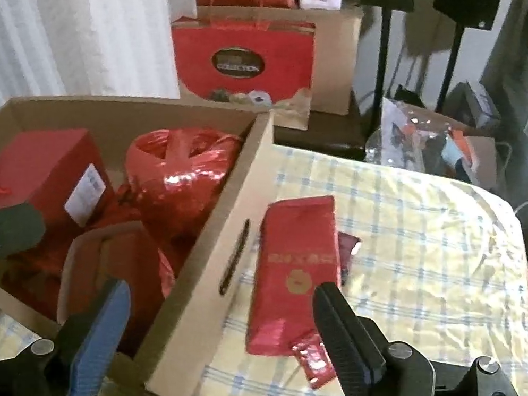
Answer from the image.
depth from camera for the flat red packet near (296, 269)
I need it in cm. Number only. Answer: 28.4
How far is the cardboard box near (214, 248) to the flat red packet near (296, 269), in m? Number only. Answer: 0.124
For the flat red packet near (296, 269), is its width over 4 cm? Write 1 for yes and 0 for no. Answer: 1
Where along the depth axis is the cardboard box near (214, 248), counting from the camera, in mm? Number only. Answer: 189
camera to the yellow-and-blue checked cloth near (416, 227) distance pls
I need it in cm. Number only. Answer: 31.5
